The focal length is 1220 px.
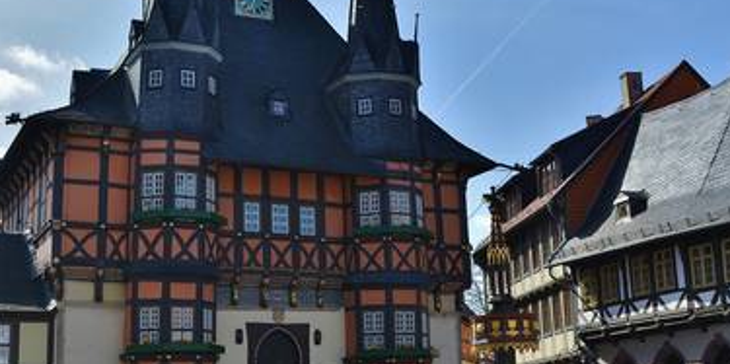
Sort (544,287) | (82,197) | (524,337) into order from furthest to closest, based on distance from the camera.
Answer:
(544,287)
(82,197)
(524,337)

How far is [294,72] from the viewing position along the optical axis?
42662 millimetres

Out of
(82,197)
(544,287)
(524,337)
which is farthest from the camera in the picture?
(544,287)

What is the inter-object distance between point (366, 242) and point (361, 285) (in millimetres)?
1412

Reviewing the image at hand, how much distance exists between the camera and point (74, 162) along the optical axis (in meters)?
36.8

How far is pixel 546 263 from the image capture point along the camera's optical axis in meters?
44.4

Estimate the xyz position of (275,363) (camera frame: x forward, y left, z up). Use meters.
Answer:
(39.29, 2.87, -5.80)

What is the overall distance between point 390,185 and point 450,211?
347 cm

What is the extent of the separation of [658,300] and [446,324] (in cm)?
803

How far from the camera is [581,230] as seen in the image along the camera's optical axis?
41.6 m

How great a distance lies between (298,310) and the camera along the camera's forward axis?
39.5 m

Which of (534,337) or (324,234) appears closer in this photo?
(534,337)

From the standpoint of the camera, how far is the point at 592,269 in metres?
40.4

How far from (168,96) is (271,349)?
8.76 metres

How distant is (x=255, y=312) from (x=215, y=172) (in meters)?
4.68

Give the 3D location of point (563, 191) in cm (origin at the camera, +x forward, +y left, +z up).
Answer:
(4179, -680, -33)

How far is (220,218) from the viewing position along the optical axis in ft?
123

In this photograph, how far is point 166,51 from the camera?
37.9 m

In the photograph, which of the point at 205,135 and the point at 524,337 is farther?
the point at 205,135

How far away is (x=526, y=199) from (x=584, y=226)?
788cm

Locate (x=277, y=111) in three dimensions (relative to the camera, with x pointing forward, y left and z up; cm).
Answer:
(4096, 295, 236)

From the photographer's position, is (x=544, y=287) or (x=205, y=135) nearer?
(x=205, y=135)

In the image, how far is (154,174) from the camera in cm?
3687
